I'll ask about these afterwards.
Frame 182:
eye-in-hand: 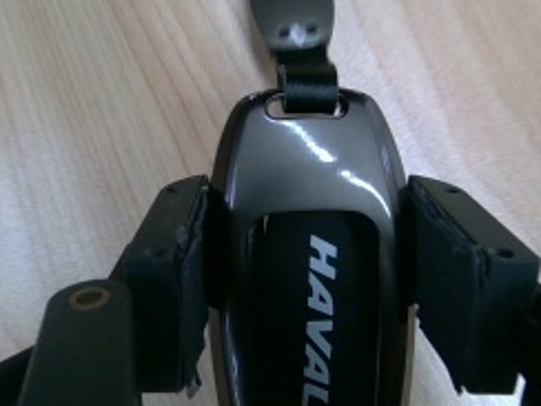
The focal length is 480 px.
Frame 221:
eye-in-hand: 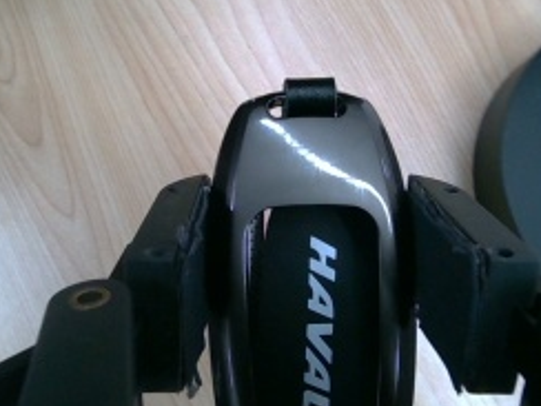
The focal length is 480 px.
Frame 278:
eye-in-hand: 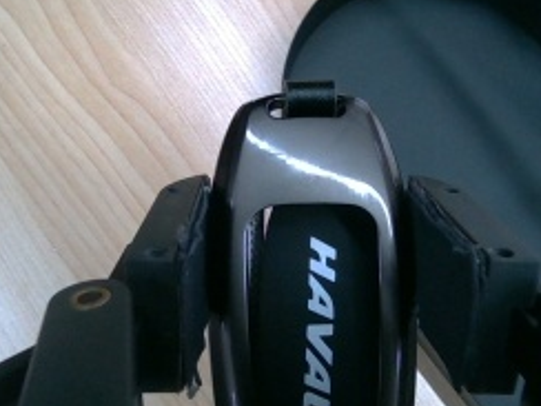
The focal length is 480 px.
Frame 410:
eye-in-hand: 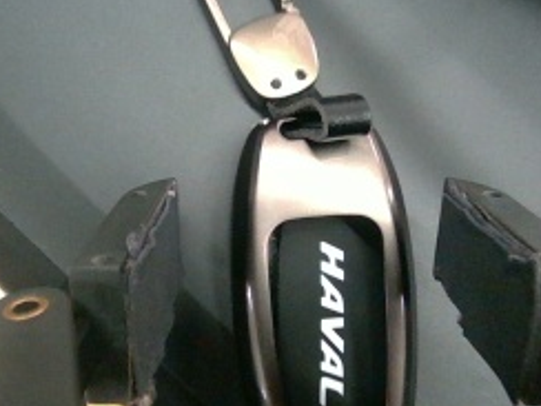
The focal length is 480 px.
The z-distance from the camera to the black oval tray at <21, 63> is 12 centimetres.
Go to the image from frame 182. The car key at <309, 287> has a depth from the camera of 8 centimetres.
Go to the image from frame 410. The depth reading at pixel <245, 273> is 11 centimetres.
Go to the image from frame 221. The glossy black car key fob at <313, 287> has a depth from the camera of 8 centimetres.
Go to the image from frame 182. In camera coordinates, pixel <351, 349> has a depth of 8 centimetres.
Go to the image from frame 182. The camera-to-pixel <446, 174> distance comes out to 13 centimetres.
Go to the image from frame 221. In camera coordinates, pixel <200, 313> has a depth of 8 centimetres.
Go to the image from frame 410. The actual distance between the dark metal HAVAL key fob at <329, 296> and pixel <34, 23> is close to 10 centimetres.
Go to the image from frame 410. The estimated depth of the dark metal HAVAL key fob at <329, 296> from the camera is 11 centimetres.
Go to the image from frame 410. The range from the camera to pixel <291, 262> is 11 centimetres.
